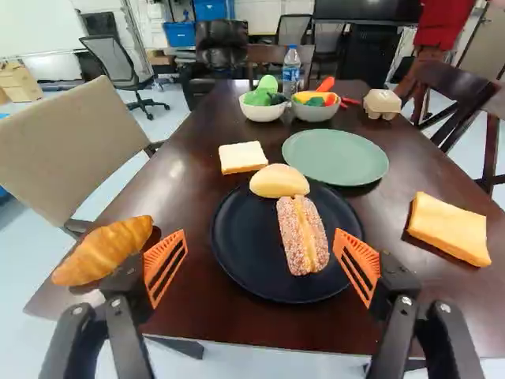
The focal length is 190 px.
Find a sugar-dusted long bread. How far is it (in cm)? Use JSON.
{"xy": [302, 229], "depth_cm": 26.4}
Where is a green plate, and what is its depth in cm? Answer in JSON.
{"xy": [334, 157], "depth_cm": 47.3}
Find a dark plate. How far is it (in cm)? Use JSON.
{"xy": [248, 249], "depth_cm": 29.9}
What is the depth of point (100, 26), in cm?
318.4
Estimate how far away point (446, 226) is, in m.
0.309
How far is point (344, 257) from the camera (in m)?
0.162
